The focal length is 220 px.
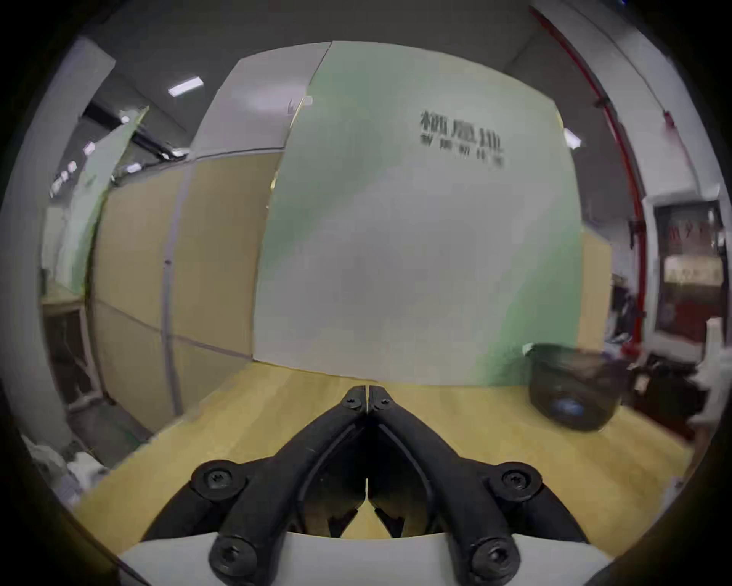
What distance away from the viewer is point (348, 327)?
56.3 centimetres

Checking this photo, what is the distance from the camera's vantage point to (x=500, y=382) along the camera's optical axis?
1.961 ft

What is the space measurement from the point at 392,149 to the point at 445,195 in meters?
0.210

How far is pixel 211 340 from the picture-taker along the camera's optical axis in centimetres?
54.1

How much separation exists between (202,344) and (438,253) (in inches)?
29.93

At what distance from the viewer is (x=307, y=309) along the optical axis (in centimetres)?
55.4

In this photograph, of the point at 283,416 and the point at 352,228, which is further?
the point at 352,228

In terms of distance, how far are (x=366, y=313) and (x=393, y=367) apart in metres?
0.169

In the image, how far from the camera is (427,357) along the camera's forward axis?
0.580 meters

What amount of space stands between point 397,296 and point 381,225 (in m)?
0.193

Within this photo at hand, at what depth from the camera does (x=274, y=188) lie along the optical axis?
53.2cm

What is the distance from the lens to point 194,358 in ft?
1.770

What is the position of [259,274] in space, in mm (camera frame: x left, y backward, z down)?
(290, -541, -52)

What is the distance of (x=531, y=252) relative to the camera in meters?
0.588

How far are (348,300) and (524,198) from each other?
2.299 feet

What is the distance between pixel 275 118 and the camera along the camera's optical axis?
52.5 centimetres

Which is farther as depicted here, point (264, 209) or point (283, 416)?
point (264, 209)

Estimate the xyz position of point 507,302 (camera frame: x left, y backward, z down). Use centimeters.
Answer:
(-44.2, -58.8, 2.7)

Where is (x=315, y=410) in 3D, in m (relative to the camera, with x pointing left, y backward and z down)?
(0.107, -0.406, 0.244)

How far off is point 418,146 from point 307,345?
0.670 metres

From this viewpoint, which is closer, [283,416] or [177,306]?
[283,416]
